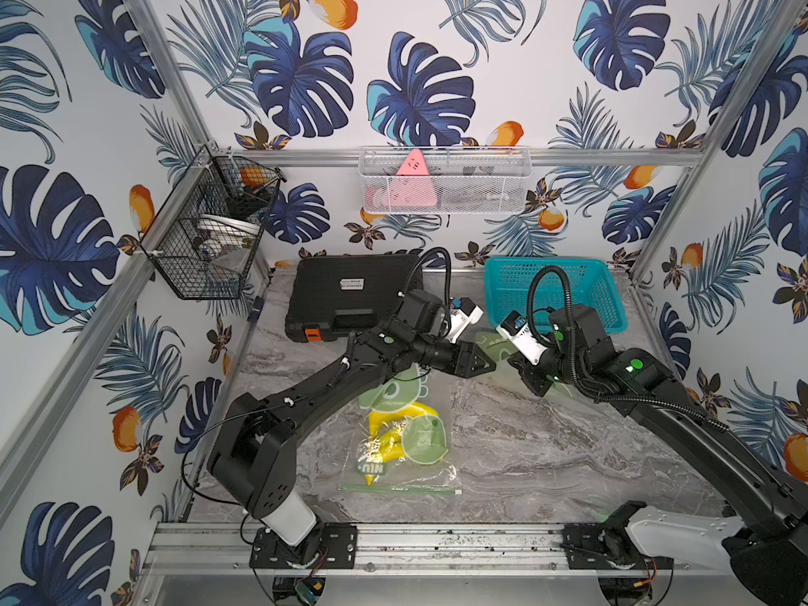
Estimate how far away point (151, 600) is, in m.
0.712
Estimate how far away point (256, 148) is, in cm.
95.2
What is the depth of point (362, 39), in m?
0.773
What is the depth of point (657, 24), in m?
0.753
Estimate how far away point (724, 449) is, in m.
0.442
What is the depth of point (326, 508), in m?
0.810
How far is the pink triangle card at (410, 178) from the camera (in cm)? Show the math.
Physical span: about 13.1 cm
Opposite edges: (410, 150), (410, 207)
Span in pixels = 207 - 150 = 57 px
Focal length: about 390 px
Depth = focal length * physical span / span in pixels = 390 * 13.1 / 57 = 89.6 cm
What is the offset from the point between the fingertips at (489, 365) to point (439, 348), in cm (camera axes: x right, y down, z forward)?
-10.2, -3.9, -7.3
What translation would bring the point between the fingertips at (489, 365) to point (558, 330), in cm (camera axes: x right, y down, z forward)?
7.2, -7.6, -19.6
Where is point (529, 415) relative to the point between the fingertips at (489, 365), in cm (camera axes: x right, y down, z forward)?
12.2, 14.3, 16.6
